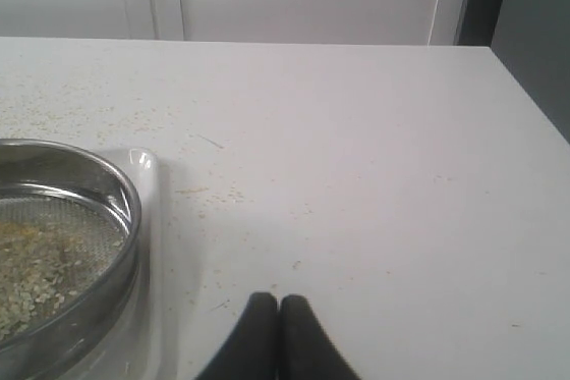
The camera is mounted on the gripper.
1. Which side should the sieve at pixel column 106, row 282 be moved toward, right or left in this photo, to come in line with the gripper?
right
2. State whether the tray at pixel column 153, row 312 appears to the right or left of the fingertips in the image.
left
